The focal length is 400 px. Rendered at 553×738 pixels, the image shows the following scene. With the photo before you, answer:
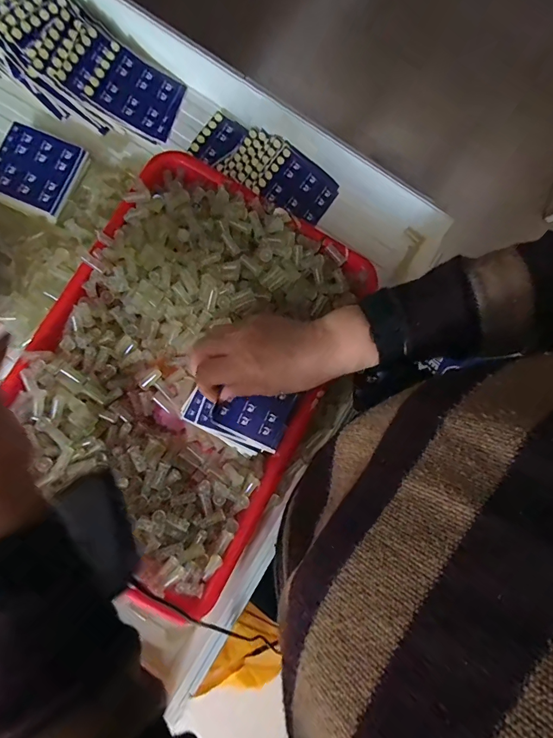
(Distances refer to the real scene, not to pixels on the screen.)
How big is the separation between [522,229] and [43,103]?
190.4 centimetres

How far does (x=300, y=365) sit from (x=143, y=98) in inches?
14.46

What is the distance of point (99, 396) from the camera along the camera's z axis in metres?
0.378

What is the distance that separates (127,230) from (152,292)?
0.203 feet

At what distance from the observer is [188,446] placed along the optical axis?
402mm

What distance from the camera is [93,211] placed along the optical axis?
1.334 ft

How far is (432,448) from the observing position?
212 mm

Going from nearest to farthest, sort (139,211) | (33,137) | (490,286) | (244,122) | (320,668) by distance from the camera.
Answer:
(320,668), (490,286), (139,211), (33,137), (244,122)

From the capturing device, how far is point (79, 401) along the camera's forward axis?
0.372 meters

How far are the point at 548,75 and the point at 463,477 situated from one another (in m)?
1.512

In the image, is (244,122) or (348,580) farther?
(244,122)

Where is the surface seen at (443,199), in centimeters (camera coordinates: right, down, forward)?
(77.2, -78.2, 185.3)

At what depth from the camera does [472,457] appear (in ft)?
0.639

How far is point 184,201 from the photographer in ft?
1.261

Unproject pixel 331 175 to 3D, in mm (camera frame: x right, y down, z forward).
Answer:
(65, -228, 473)

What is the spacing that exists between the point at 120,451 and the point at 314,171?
1.234 feet

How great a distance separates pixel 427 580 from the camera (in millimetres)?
172

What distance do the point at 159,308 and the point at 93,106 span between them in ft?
0.787

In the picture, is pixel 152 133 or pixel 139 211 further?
pixel 152 133

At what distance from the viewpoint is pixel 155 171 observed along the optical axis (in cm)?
40.2

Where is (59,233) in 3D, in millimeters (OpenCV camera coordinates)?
(-223, -139, 410)

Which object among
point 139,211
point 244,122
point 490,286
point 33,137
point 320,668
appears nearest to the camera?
point 320,668

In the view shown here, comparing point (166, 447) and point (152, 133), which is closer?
point (166, 447)
